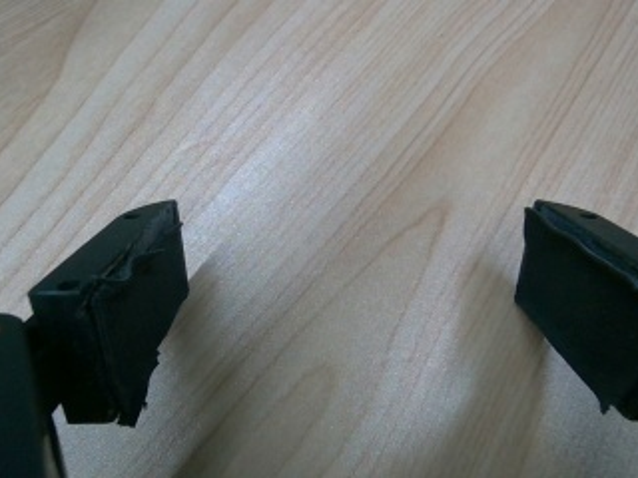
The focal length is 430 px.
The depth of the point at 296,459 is 3.4 inches.
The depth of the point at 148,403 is 3.6 inches.
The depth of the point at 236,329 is 3.8 inches.
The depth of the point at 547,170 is 4.5 inches.
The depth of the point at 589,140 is 4.6 inches.
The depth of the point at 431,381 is 3.6 inches.
